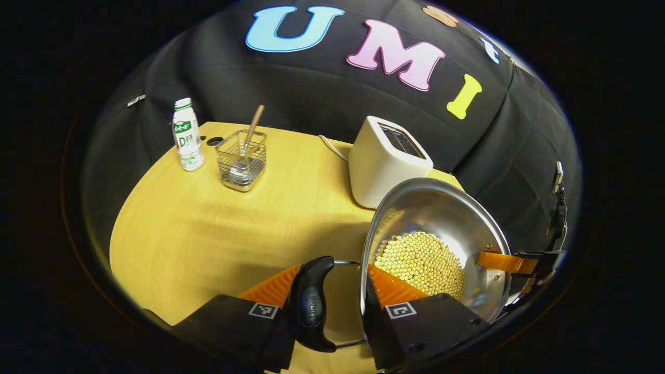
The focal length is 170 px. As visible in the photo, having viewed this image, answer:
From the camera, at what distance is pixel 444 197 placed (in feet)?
0.664

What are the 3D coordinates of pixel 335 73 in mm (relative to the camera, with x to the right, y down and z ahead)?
(10, -477, 457)

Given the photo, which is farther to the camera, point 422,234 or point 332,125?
point 332,125

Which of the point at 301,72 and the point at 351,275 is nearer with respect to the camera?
the point at 351,275

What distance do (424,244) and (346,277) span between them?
0.139 meters

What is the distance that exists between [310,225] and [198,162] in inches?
12.80

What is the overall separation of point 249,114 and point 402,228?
0.667 meters

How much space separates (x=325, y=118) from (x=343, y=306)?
2.178 feet

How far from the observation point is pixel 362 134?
1.319 feet

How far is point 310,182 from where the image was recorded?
1.285ft

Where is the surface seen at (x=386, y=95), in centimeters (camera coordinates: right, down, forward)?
(20.7, -42.2, 52.5)

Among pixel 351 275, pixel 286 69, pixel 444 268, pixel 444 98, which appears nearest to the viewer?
pixel 444 268

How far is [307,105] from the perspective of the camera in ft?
1.804

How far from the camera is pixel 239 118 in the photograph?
528 mm

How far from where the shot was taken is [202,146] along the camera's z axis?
37.1 cm

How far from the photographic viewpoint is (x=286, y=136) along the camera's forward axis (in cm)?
51.9

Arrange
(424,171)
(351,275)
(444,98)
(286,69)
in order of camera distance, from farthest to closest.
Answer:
1. (444,98)
2. (286,69)
3. (424,171)
4. (351,275)

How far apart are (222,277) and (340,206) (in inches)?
11.15

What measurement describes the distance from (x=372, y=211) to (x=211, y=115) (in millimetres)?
710

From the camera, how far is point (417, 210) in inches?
8.15

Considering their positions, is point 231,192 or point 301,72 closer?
point 231,192

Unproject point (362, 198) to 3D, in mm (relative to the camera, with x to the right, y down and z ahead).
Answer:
(65, 19, 355)

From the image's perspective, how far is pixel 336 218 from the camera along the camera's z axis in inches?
13.10
